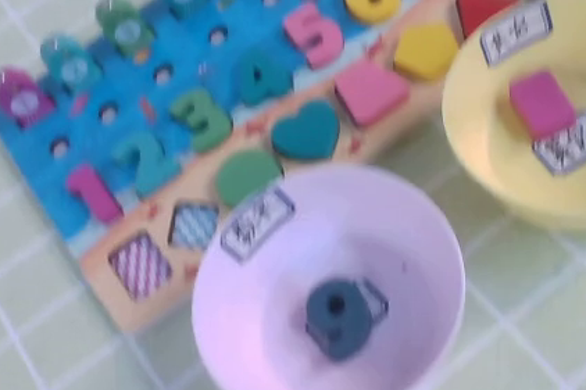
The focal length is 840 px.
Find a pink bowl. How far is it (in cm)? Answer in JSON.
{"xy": [331, 222], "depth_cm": 40.6}
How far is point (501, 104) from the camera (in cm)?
42.4
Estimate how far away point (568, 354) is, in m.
0.367
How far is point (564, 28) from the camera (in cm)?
41.6
